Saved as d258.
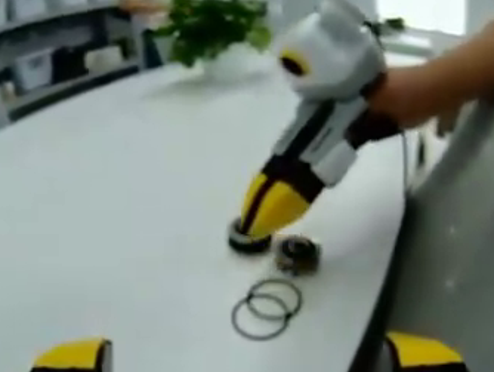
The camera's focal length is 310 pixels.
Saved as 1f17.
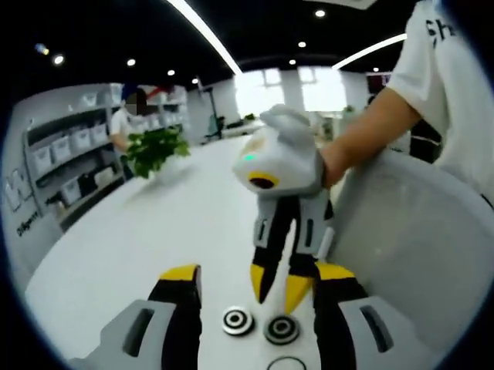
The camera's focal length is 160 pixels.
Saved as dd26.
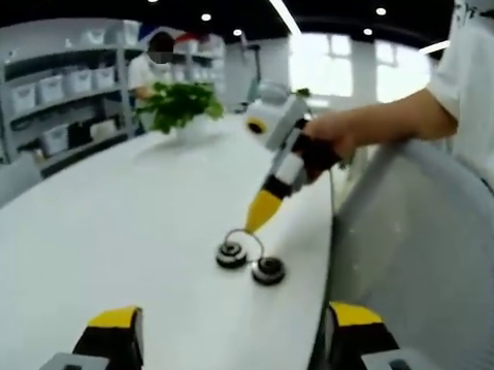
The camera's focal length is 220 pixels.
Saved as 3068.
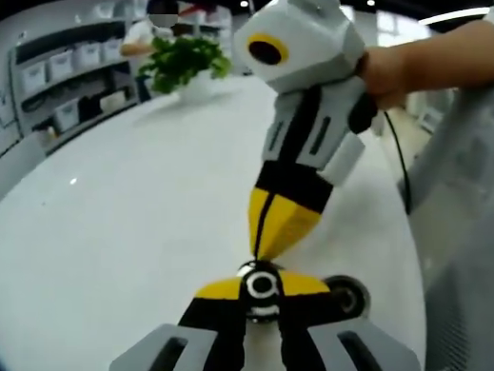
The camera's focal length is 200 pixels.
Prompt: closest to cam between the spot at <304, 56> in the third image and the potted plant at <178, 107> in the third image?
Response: the potted plant at <178, 107> in the third image

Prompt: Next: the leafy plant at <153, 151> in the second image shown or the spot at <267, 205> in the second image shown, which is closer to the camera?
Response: the spot at <267, 205> in the second image shown

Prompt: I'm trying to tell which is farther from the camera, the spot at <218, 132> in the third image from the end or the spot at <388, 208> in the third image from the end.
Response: the spot at <218, 132> in the third image from the end

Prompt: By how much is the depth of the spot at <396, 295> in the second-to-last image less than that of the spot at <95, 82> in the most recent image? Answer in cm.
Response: 164 cm

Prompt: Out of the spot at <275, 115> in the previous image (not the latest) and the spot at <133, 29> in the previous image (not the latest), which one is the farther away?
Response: the spot at <133, 29> in the previous image (not the latest)

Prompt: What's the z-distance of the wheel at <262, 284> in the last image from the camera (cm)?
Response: about 12 cm

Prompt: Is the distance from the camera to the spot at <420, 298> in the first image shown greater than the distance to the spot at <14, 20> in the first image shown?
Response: no

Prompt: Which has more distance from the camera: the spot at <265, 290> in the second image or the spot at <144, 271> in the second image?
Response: the spot at <144, 271> in the second image

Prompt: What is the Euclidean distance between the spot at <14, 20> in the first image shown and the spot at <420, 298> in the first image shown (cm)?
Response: about 242 cm

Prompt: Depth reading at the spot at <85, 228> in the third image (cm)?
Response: about 37 cm

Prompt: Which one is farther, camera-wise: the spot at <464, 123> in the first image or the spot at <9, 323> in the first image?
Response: the spot at <464, 123> in the first image

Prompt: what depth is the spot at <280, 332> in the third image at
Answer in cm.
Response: about 19 cm

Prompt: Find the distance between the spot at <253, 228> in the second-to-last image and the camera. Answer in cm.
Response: about 23 cm

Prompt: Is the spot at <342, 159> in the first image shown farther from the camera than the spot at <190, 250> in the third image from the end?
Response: no

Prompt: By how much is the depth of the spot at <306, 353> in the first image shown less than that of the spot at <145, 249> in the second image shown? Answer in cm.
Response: 12 cm

